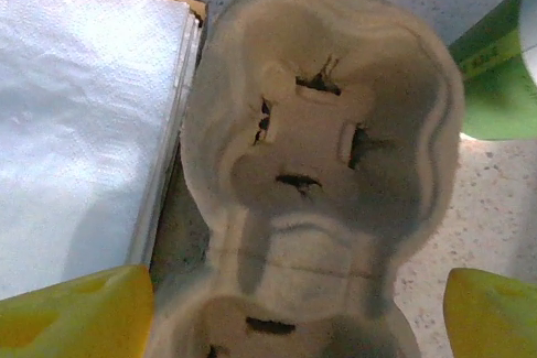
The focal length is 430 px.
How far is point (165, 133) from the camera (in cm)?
19.6
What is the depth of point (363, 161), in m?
0.200
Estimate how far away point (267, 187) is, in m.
0.186
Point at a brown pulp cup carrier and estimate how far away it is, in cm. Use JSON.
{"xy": [313, 144], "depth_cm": 20.1}
